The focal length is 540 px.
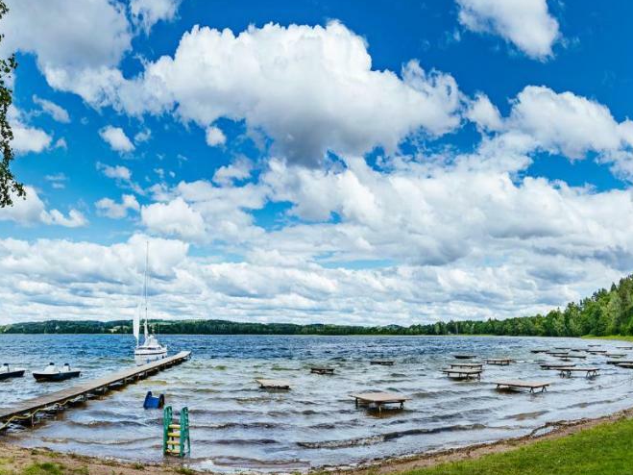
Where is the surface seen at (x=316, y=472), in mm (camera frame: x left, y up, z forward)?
(92, -8032, 18712)

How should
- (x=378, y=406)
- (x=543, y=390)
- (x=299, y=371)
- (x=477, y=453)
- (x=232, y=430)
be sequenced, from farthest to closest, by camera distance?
(x=299, y=371), (x=543, y=390), (x=378, y=406), (x=232, y=430), (x=477, y=453)

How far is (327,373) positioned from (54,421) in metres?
39.2

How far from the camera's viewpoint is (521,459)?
59.7ft

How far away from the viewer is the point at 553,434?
24.6 m

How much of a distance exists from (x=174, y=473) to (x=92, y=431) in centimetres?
1248

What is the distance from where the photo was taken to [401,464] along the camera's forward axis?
1957 centimetres

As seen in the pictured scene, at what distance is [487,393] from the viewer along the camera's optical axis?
45.6 m

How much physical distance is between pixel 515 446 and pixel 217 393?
93.7 feet

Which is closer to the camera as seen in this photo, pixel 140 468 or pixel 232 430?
pixel 140 468

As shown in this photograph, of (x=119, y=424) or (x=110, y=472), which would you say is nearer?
(x=110, y=472)

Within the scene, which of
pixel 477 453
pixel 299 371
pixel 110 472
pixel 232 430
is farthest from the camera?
pixel 299 371

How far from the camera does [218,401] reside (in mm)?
39994

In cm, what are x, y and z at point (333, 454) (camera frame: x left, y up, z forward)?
(-62, -920, 2329)

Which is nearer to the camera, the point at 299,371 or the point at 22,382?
the point at 22,382

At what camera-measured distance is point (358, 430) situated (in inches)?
1149

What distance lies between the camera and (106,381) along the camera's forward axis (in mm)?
46006

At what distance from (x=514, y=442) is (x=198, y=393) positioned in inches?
1141

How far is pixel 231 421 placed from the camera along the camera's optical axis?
3106cm

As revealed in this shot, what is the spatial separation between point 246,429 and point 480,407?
17.3 metres

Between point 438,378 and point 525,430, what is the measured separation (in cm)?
3216

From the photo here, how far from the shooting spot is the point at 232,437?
26.8 meters

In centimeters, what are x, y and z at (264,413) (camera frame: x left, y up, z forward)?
(343, -1112, 3424)
